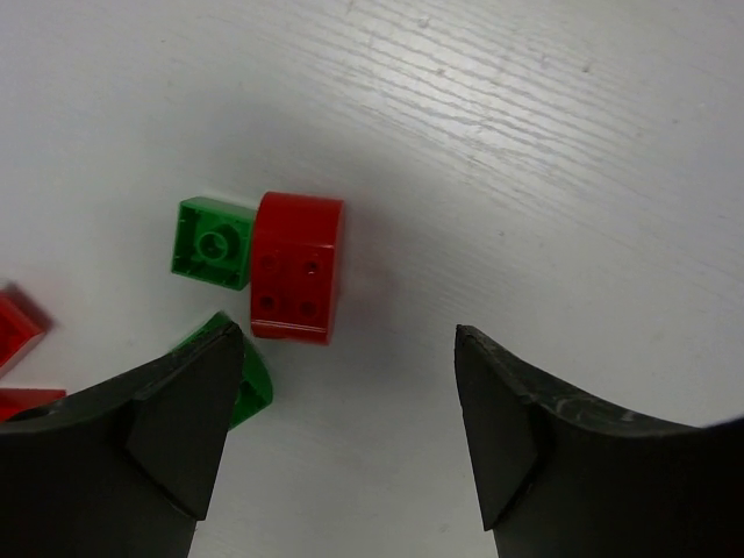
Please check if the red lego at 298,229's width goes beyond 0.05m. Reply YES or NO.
NO
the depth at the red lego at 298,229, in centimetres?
Approximately 17.3cm
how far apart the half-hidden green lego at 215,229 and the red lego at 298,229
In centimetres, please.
Approximately 4.3cm
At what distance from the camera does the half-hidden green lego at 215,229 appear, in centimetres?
Approximately 19.2cm
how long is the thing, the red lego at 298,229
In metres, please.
Approximately 0.057m
